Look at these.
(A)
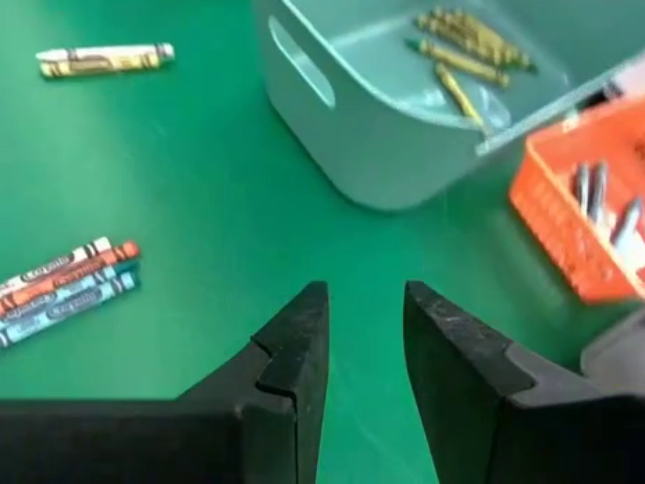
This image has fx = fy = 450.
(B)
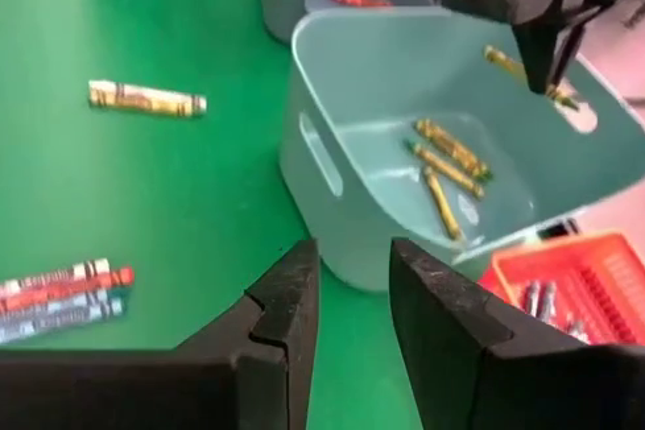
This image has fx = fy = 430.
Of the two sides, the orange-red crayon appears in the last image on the left.
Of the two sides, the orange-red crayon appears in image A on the left.
